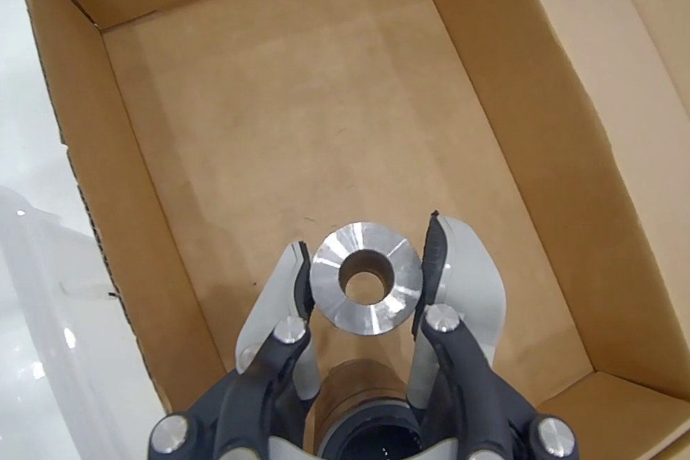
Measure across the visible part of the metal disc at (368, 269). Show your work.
Actual size ≈ 3.7 cm
Endpoints: (344, 330), (386, 227)
Size in pixels = √((386 - 344)² + (330 - 227)²) = 111 px
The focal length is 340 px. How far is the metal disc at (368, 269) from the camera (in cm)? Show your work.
Depth = focal length × actual size / size in pixels = 340 × 3.7 / 111 = 11.3 cm
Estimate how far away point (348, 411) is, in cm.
12.0
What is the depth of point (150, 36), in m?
0.188
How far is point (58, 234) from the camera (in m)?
0.107
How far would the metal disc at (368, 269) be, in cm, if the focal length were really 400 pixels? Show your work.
Depth = focal length × actual size / size in pixels = 400 × 3.7 / 111 = 13.3 cm
